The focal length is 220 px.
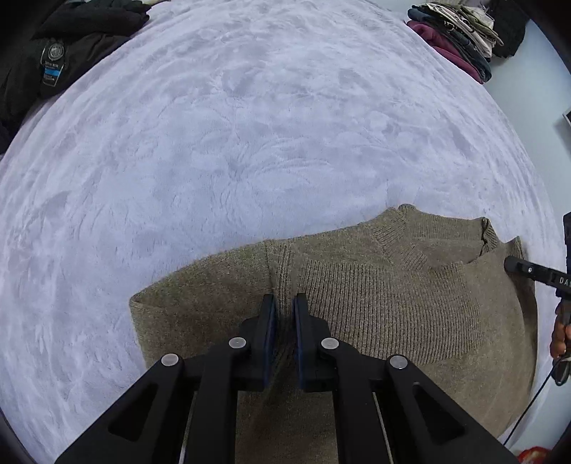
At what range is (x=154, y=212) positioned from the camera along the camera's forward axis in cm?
12.9

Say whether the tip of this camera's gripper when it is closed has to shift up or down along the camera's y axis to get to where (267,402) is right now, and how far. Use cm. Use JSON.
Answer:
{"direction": "down", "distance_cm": 5.9}

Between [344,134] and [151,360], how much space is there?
0.22 m

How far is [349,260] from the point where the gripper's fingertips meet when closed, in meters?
0.05

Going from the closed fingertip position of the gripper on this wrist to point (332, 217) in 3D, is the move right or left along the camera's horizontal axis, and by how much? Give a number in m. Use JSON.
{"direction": "right", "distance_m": 0.032}

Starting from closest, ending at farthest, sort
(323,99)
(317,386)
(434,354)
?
(317,386) → (434,354) → (323,99)

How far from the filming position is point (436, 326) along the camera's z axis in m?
0.12

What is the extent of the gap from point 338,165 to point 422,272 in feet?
0.34

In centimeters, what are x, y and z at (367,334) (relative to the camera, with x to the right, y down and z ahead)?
(4.8, 5.5, 11.8)

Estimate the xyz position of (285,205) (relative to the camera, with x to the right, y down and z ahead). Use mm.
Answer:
(-1, -25, 146)

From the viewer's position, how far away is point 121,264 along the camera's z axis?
116 mm

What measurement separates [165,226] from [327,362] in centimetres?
12.3

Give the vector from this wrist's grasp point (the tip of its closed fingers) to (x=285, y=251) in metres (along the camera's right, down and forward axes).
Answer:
(-0.001, -0.030, 0.001)

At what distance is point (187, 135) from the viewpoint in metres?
0.14

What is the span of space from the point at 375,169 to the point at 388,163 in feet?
0.06

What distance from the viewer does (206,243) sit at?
0.429ft

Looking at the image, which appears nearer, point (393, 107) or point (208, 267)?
point (208, 267)

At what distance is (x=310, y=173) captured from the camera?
155 mm

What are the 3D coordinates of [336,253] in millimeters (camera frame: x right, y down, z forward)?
(31, 6, 136)

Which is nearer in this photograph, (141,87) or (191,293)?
(191,293)

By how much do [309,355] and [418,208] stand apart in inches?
6.08

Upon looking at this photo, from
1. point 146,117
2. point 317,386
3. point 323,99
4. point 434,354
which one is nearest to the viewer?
point 317,386

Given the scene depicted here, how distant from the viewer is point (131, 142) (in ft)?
0.45

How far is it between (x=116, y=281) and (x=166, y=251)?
0.145 feet

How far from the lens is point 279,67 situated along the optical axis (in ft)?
0.60

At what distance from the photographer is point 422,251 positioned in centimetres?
14.7
